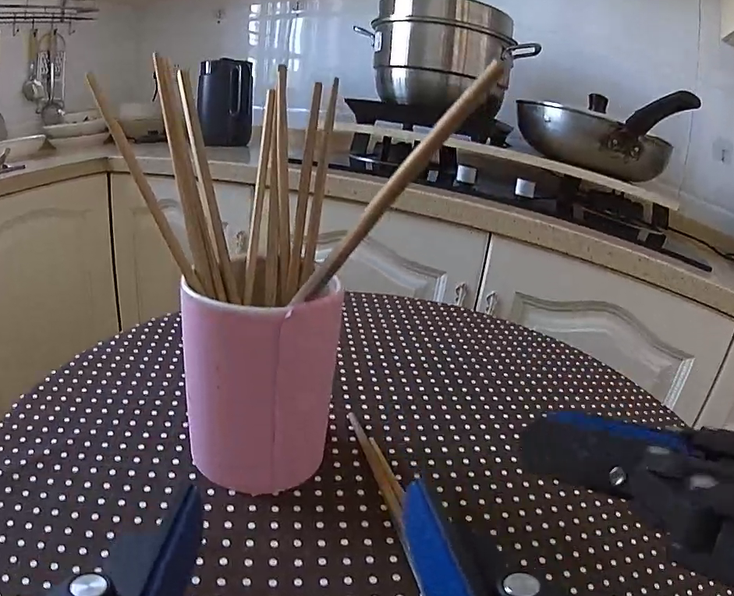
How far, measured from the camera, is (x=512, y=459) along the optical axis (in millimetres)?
299

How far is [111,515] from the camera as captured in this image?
20.5 centimetres

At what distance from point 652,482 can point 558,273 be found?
1.972 ft

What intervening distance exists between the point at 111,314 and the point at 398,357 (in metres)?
0.904

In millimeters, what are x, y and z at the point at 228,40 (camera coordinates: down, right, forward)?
(-865, -416, 1373)

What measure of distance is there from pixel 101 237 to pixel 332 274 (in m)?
0.972

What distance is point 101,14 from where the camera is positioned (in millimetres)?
1268

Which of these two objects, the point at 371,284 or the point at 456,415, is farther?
the point at 371,284

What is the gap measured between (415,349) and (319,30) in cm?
119.7

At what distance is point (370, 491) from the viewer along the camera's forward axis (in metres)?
0.255

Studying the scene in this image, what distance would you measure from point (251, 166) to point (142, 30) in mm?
1204

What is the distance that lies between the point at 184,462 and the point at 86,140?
134.0 cm

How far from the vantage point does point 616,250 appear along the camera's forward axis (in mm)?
606

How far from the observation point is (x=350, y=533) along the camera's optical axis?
0.738 feet

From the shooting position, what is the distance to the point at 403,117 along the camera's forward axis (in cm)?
84.6

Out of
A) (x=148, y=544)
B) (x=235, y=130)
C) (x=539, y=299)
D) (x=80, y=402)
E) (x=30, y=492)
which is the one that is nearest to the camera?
(x=148, y=544)

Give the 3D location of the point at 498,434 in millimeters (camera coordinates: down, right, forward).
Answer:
(93, 95, 324)

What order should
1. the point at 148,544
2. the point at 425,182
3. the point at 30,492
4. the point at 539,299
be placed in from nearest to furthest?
the point at 148,544 < the point at 30,492 < the point at 539,299 < the point at 425,182

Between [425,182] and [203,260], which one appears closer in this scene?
[203,260]

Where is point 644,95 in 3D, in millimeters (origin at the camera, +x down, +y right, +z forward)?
(-518, 692, 967)

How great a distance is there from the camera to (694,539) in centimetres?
7.5

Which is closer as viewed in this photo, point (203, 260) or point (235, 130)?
point (203, 260)

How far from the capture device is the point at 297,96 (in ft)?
4.481
